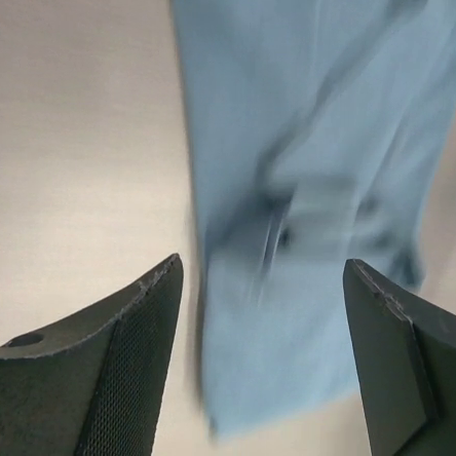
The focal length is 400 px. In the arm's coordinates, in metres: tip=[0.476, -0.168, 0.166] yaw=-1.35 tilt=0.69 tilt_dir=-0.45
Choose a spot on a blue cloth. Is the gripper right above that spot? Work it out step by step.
Blue cloth: pixel (323, 73)
Going straight down, the gripper lands at: (168, 170)
Gap right in the image: about 0.119 m
Gap up in the image: about 0.061 m
Image right, in the arm's axes = (cos(yaw), sin(yaw)) = (cos(-1.35), sin(-1.35)) = (0.219, -0.976)
Image up, in the arm's axes = (-sin(yaw), cos(yaw)) = (0.976, 0.219)
Move = gap right * image right + gap up * image up = 0.119 * (0.219, -0.976) + 0.061 * (0.976, 0.219) = (0.086, -0.103) m
New position = tip + move = (0.476, -0.168) + (0.086, -0.103) = (0.562, -0.271) m
Distance to move = sqrt(0.086^2 + (-0.103)^2) = 0.134 m
Lined up (within 0.02 m)? 0.134 >= 0.02, so no
